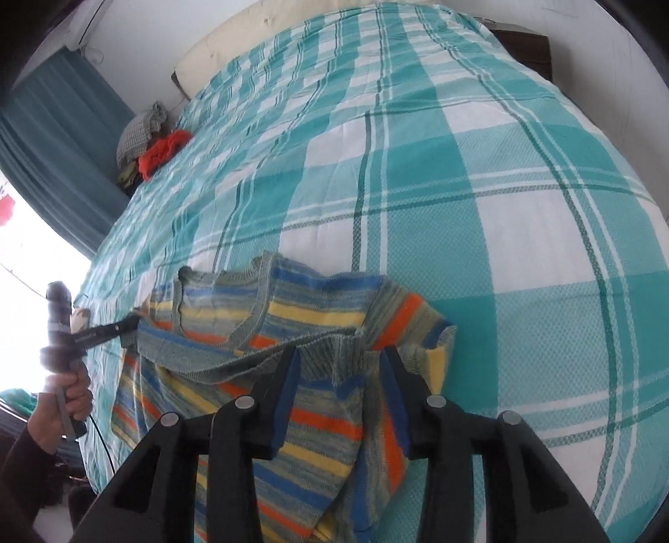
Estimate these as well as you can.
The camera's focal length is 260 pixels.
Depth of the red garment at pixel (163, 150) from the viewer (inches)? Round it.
around 37 in

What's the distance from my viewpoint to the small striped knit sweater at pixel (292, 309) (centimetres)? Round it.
around 19 cm

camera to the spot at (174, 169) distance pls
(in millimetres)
around 731 mm

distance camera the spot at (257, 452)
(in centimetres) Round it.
around 6 cm

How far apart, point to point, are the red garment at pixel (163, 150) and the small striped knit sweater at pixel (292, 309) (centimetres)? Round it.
around 135 cm

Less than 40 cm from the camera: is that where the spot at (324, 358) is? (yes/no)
yes

